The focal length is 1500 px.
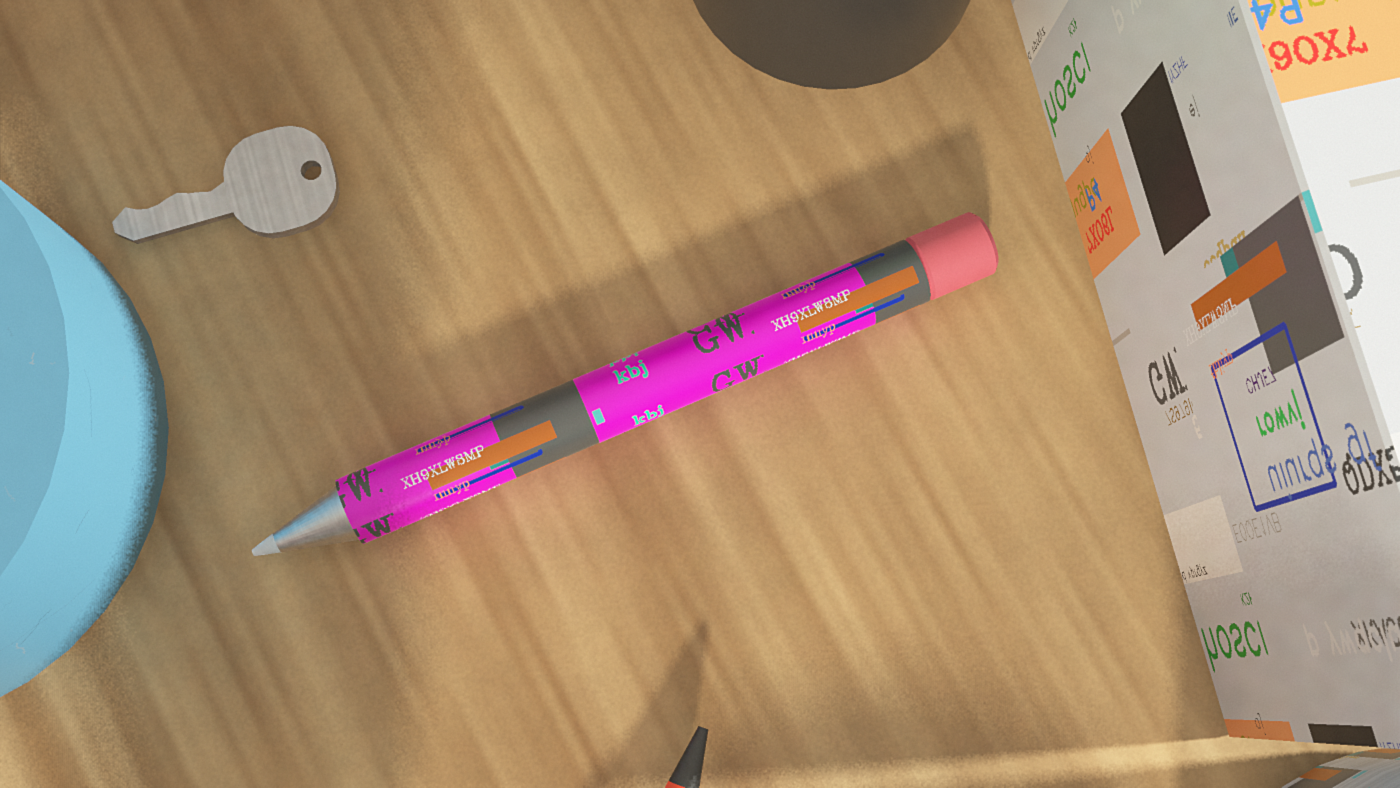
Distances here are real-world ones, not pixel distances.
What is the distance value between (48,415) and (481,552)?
80mm

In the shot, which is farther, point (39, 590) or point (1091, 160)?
point (1091, 160)

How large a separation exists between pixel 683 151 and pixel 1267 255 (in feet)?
0.386

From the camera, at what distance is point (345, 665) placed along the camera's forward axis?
271 millimetres

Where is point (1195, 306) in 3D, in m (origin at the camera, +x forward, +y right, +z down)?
(0.244, 0.081, -0.014)

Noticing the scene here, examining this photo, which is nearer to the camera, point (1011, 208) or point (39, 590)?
point (39, 590)

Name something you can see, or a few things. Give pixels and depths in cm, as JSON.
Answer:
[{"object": "key", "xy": [251, 191], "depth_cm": 28.5}]

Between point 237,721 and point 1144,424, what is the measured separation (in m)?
0.175

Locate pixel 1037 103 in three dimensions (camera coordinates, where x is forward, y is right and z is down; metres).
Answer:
(0.296, 0.067, -0.058)

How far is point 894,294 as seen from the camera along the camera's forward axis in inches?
10.85

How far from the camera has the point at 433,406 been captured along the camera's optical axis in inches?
11.06

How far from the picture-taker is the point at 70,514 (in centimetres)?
23.9

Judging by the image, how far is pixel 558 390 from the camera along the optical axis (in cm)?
27.1

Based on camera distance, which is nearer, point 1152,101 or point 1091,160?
point 1152,101

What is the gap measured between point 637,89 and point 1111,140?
92mm

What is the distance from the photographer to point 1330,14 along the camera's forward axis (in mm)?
206

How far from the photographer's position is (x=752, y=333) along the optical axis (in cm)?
27.2

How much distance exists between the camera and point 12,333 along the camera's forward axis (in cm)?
23.3
